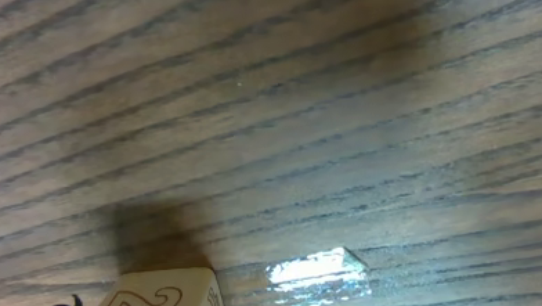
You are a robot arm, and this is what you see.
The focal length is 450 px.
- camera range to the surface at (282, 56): 4.2 in
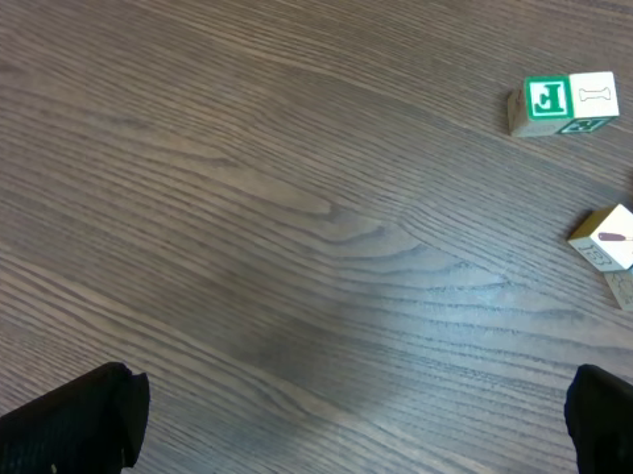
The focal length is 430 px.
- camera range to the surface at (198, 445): 11.2 in
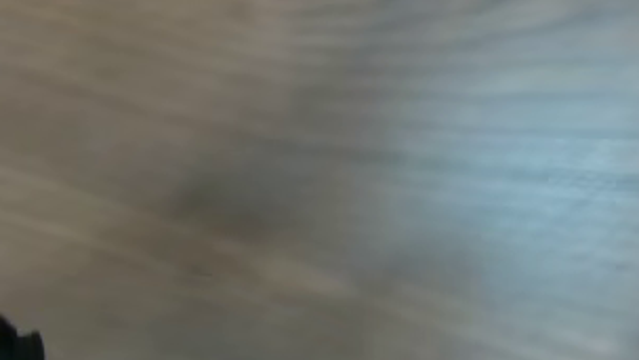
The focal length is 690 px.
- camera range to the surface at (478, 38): 10.1 in
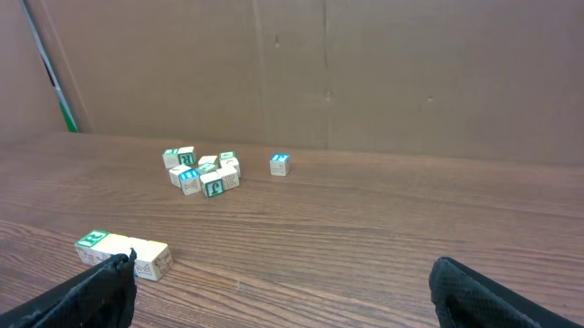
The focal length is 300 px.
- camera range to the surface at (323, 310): 11.5 in
